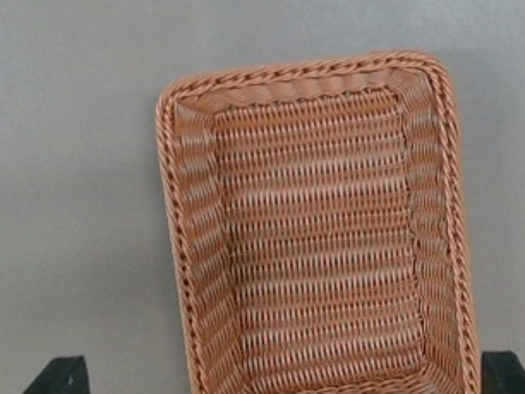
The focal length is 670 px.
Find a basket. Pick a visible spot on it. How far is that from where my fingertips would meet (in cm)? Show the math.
Where the fingertips would meet: at (286, 365), depth: about 16.4 cm
Basket: at (313, 172), depth: about 60.5 cm
Forward = object depth - fingertip depth = 60.5 - 16.4 = 44.1 cm
Right of the fingertips: about -0.5 cm
Down from the fingertips: about -1.6 cm
Total distance = sqrt(forward^2 + right^2 + down^2) = sqrt(44.1^2 + (-0.5)^2 + (-1.6)^2) = 44.1 cm
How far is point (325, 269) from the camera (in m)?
0.614
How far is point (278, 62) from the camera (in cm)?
54.0
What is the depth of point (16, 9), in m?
0.595
